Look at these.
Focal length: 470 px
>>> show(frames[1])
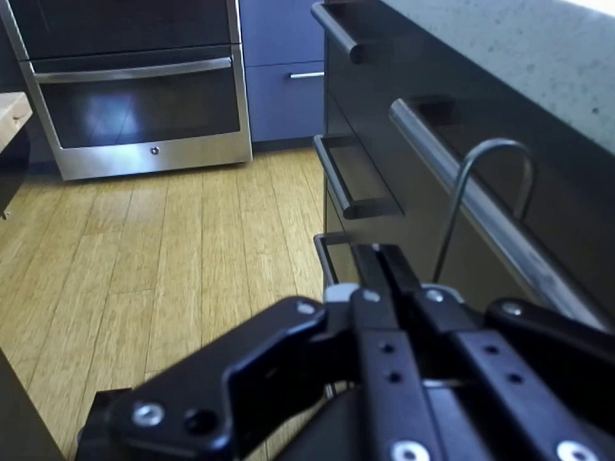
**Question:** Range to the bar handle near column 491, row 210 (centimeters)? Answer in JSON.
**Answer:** {"answer_cm": 19.1}

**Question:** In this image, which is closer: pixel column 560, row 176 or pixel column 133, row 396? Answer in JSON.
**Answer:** {"answer": "pixel column 133, row 396"}

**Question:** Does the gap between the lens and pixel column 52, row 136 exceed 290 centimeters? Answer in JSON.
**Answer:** {"answer": false}

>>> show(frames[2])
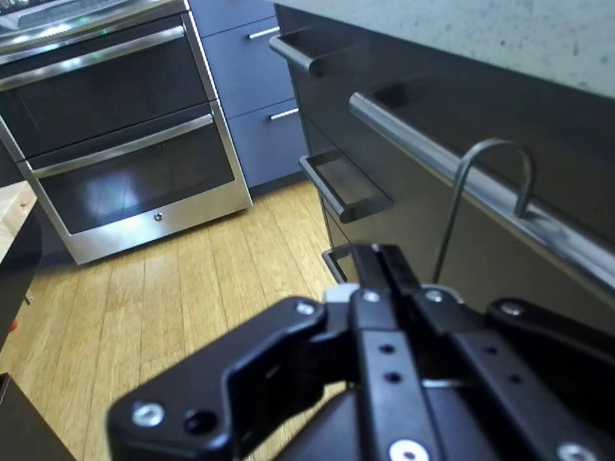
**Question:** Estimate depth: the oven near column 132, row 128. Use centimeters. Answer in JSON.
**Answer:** {"answer_cm": 161.4}

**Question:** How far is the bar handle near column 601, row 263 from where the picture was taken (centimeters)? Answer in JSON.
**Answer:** {"answer_cm": 14.2}

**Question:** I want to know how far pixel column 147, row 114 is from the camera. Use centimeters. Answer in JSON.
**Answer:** {"answer_cm": 160.8}

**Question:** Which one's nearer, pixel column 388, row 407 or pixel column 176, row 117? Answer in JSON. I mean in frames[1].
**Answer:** {"answer": "pixel column 388, row 407"}

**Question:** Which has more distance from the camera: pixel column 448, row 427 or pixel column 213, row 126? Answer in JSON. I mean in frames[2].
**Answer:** {"answer": "pixel column 213, row 126"}

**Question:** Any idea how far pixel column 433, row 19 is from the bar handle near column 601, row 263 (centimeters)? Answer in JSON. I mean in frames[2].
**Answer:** {"answer_cm": 13.2}

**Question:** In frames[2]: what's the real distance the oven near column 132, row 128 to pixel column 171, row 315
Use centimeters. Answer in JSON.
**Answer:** {"answer_cm": 67.3}

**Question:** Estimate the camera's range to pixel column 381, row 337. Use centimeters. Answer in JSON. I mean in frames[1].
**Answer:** {"answer_cm": 10.3}

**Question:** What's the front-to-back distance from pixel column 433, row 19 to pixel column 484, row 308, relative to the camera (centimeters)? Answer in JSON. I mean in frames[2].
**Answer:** {"answer_cm": 6.0}

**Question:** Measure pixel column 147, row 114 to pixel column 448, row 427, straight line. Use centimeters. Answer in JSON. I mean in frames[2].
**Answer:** {"answer_cm": 168.7}

